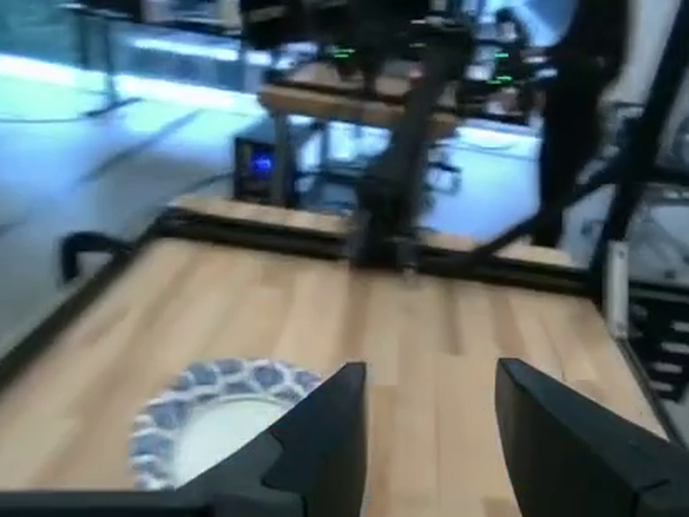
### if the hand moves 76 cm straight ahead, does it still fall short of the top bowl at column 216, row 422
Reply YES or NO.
NO

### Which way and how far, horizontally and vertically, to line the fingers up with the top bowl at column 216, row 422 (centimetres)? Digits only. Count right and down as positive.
[-16.1, +22.7]

